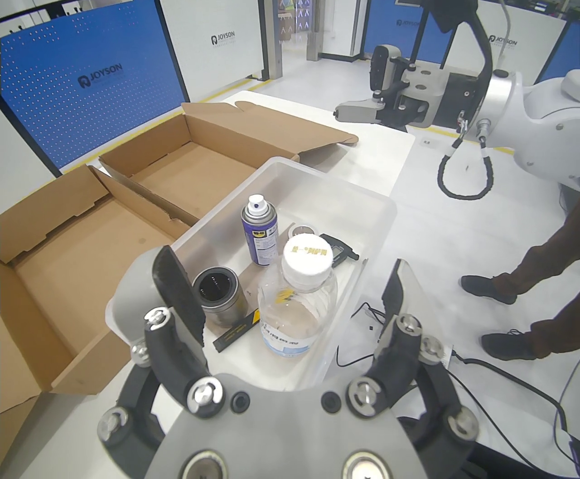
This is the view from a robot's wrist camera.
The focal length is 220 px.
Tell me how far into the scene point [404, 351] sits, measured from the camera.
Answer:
Approximately 74 mm
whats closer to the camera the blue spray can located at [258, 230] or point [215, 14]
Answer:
The blue spray can located at [258, 230]
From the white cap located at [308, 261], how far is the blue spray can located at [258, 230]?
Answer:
Approximately 135 mm
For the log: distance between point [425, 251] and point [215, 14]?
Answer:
Approximately 3045 mm
